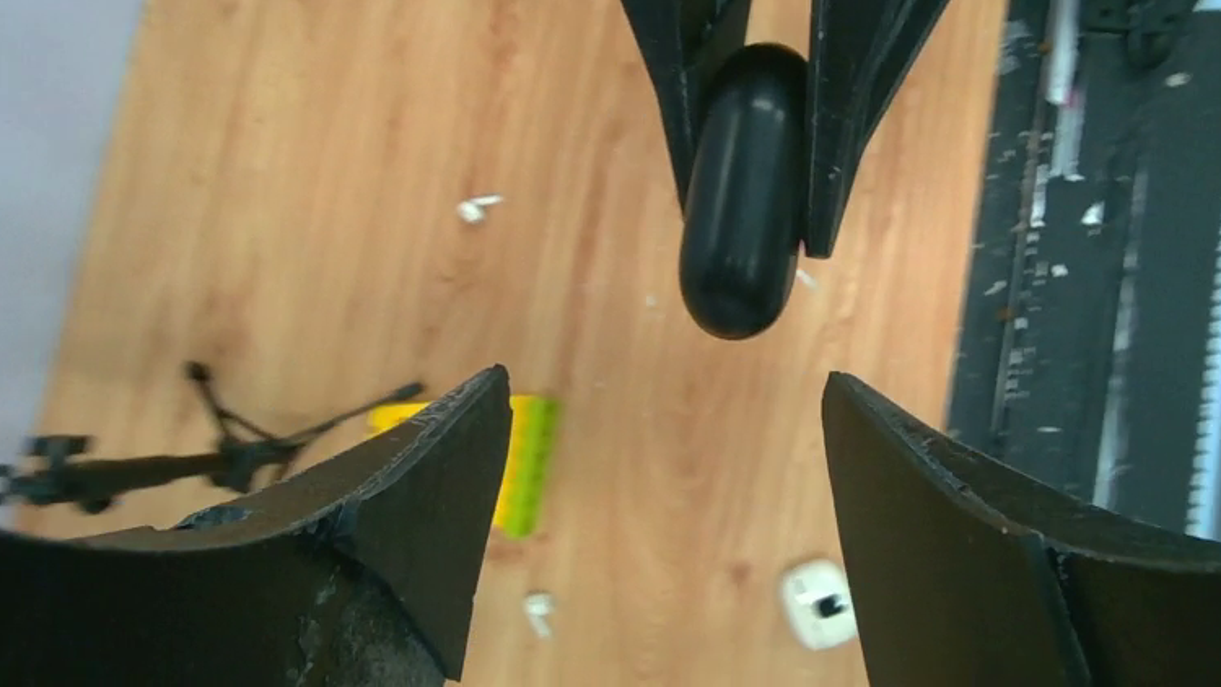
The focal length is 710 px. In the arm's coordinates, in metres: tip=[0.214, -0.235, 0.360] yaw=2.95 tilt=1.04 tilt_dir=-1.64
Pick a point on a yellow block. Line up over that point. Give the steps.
Yellow block: at (531, 409)
Spot straight below the gripper: (768, 398)
Gap right in the picture ≈ -0.161 m
Gap up in the picture ≈ -0.009 m
Picture right, in the arm's axes = (cos(yaw), sin(yaw)) = (cos(2.95), sin(2.95)) = (-0.982, 0.190)
Picture up, in the arm's axes = (-sin(yaw), cos(yaw)) = (-0.190, -0.982)
Move = gap right · picture right + gap up · picture up = -0.161 · (-0.982, 0.190) + (-0.009) · (-0.190, -0.982) = (0.160, -0.022) m
New position = tip + move = (0.214, -0.235) + (0.160, -0.022) = (0.374, -0.257) m
Distance to move = √(0.160² + (-0.022)²) = 0.162 m
Lined up before the move (within 0.02 m)? 0.162 ≥ 0.02, so no
